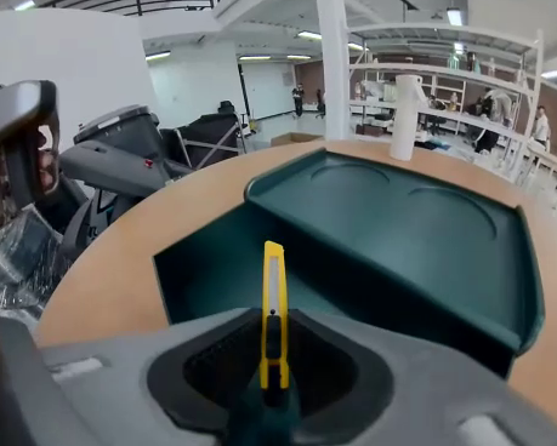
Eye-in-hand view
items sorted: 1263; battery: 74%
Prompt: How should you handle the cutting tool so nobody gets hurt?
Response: Keep the blade retracted and grip the handle.

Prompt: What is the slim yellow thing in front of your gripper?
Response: It's a yellow utility knife.

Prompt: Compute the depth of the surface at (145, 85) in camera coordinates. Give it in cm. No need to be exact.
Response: about 122 cm

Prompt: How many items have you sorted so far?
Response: 1263 items

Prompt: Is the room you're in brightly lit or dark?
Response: Brightly lit

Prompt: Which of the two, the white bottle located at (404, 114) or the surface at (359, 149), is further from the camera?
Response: the surface at (359, 149)

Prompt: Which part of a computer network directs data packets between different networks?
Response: A router

